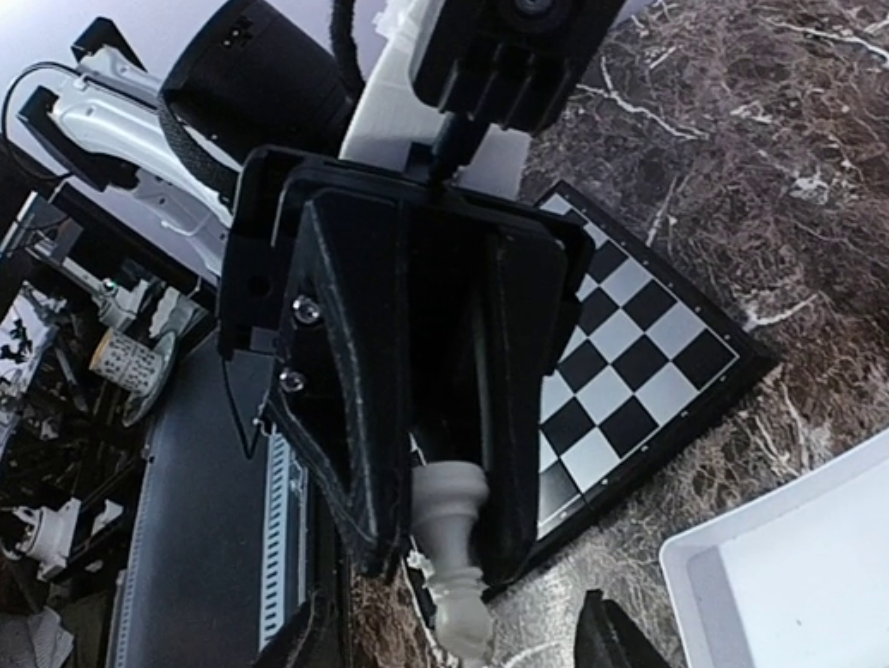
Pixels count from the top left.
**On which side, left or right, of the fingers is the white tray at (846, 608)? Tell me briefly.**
Going by the photo, right.

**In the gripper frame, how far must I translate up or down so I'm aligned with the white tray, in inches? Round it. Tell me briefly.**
5 inches down in the wrist view.

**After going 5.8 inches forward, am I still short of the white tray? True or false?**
False

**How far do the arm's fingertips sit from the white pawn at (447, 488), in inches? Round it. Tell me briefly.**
Something like 1 inch.

